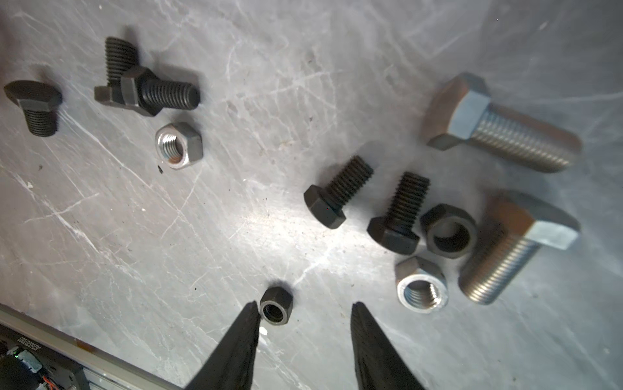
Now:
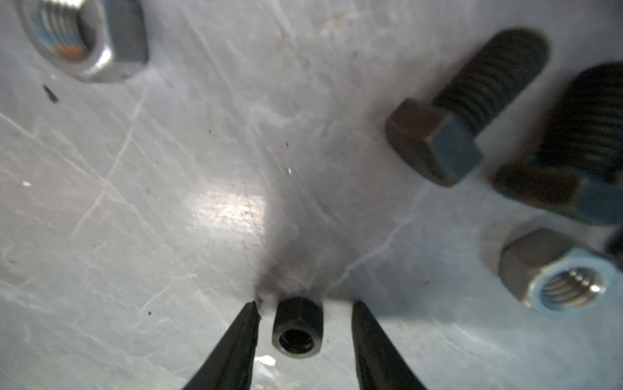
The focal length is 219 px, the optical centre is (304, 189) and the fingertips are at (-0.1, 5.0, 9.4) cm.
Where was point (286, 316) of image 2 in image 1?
[267, 296]
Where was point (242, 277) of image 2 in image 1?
[246, 271]
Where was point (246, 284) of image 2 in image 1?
[248, 275]
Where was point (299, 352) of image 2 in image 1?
[275, 321]
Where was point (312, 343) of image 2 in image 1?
[282, 316]
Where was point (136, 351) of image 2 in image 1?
[186, 314]
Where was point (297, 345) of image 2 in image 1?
[274, 316]
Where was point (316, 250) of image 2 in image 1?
[285, 258]
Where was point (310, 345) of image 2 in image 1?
[281, 317]
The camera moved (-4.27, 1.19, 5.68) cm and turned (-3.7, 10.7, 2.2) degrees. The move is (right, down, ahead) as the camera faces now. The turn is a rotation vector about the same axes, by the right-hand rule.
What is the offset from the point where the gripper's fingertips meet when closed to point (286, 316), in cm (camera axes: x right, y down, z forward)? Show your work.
Same point in image 1: (267, 296)
Lens distortion: small
Corrected for the turn = (267, 296) rotated by (3.7, -10.7, -2.2) degrees = (229, 286)
Parallax in x = 229 - 286 = -57 px
Pixels from centre = 229 - 304 = -75 px
Depth = (focal length * move right - pixels from centre * move ahead) / parallax = (219 * (-4.27) - (-75) * 5.68) / (-57) = (-935.13 - (-426)) / (-57) = -509.13 / (-57) = 8.9 cm
Right of the camera ~ -0.8 cm
Down from the camera ~ 4.9 cm
From the fingertips = (right, down, depth) - fingertips = (-0.8, 4.9, 8.9) - (-0.1, 5.0, 9.4) = (-0.7, -0.1, -0.5) cm
Would closing now pinch that exact spot? yes
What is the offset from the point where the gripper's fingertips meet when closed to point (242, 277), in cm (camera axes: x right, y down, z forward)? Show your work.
Same point in image 1: (246, 271)
Lens distortion: small
Corrected for the turn = (246, 271) rotated by (3.7, -10.7, -2.2) degrees = (205, 263)
Parallax in x = 205 - 242 = -37 px
Pixels from centre = 205 - 304 = -99 px
Depth = (focal length * move right - pixels from centre * move ahead) / parallax = (219 * (-4.27) - (-99) * 5.68) / (-37) = (-935.13 - (-562.32)) / (-37) = -372.81 / (-37) = 10.1 cm
Right of the camera ~ -2.9 cm
Down from the camera ~ 3.8 cm
From the fingertips = (right, down, depth) - fingertips = (-2.9, 3.8, 10.1) - (-0.1, 5.0, 9.4) = (-2.8, -1.2, 0.7) cm
Would closing now pinch that exact spot? maybe
